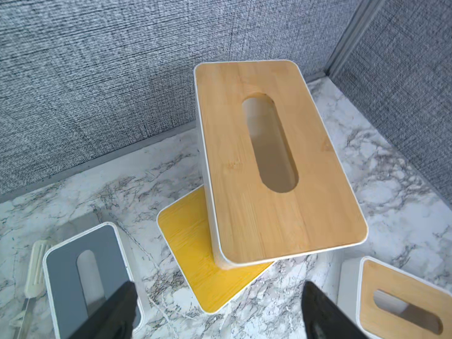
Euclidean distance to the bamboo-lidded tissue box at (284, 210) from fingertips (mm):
95
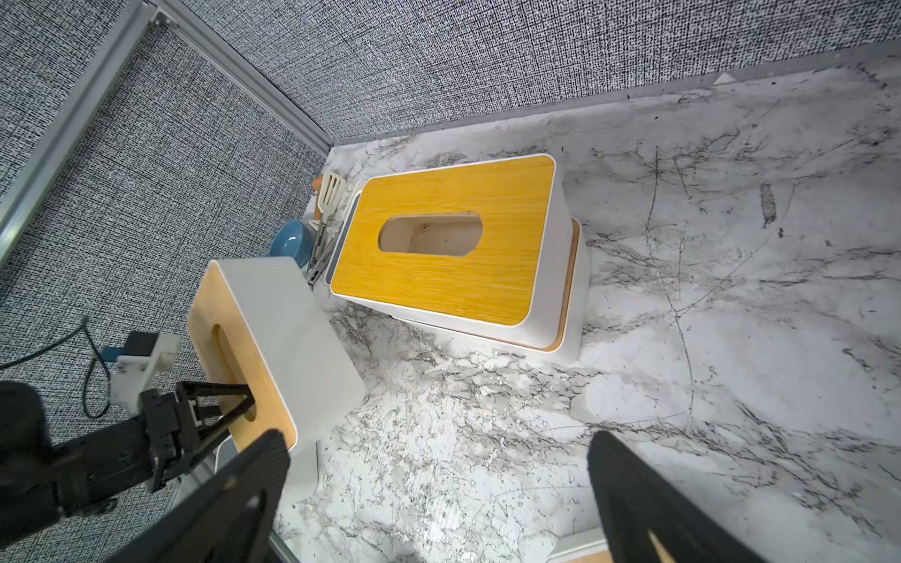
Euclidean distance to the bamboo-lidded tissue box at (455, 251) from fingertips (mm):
189
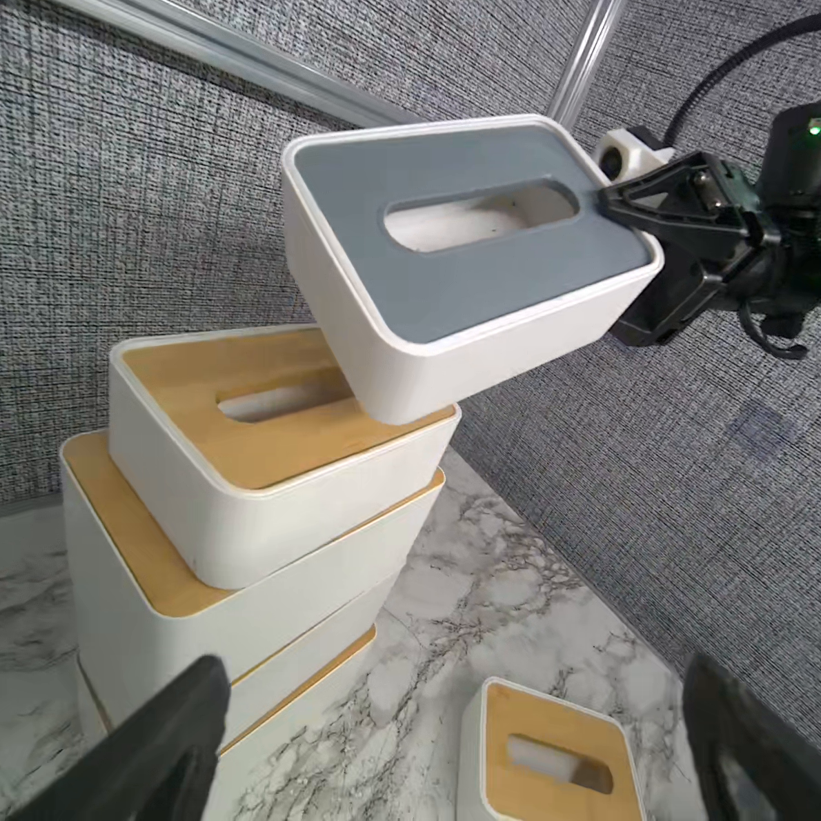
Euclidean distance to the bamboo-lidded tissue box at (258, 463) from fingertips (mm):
143
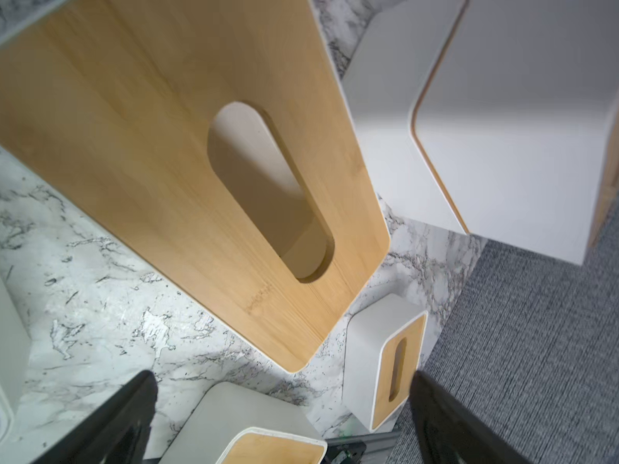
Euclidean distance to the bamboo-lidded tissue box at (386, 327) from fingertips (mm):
321
